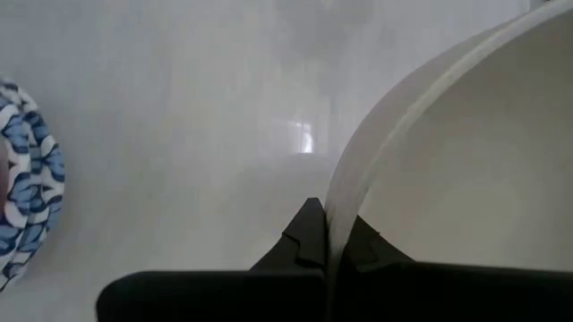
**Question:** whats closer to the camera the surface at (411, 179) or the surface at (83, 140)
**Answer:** the surface at (411, 179)

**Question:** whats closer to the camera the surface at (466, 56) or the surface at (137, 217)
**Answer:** the surface at (466, 56)

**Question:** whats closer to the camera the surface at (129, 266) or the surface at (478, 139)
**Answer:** the surface at (478, 139)

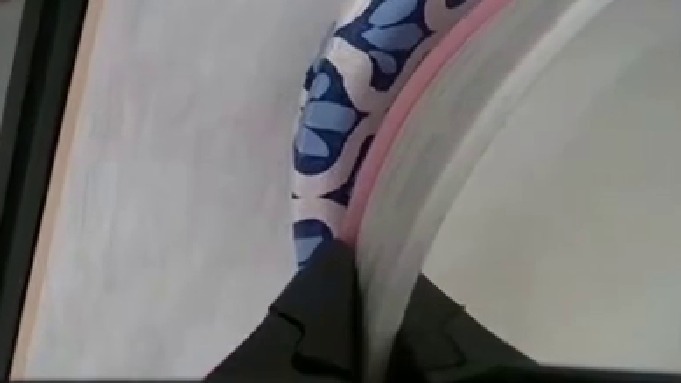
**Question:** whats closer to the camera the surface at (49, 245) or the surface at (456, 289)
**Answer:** the surface at (456, 289)

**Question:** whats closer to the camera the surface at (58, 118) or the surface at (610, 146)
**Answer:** the surface at (610, 146)

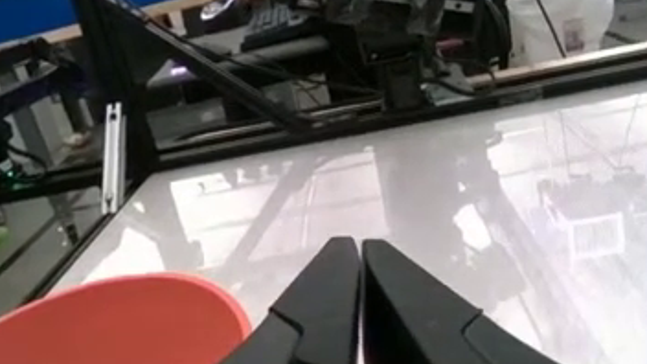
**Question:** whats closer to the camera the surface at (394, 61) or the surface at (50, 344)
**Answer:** the surface at (50, 344)

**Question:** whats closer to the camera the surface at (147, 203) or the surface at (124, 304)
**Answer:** the surface at (124, 304)

